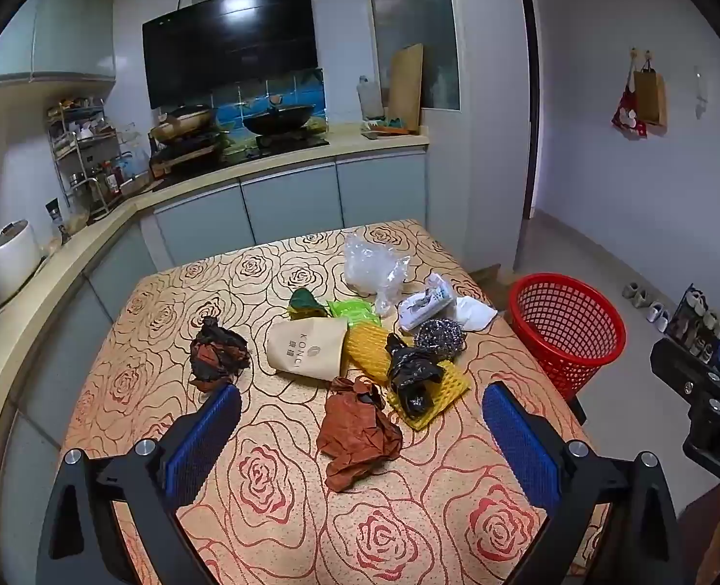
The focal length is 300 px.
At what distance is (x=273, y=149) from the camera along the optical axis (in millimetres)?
1091

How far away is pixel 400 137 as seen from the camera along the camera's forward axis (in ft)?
3.523

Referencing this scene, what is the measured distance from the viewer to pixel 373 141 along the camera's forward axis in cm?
104.6

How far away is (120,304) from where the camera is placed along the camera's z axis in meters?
0.697

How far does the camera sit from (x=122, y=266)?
0.743m

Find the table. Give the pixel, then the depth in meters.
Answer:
[273, 514], 0.197 meters

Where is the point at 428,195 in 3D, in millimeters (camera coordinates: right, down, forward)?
(293, -419, 1222)

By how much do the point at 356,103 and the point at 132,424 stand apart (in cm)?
166.8

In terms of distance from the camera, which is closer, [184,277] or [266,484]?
[266,484]

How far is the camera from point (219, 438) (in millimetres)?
84

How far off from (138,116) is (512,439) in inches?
71.21

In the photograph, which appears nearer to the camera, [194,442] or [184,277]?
[194,442]

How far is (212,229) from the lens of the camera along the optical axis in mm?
1029

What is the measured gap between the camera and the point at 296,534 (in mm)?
182

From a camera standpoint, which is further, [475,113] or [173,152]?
[173,152]

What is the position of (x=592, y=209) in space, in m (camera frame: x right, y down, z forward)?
(1.668, -0.614, 1.611)

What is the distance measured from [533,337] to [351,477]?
0.279 metres

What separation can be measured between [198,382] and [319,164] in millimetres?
938
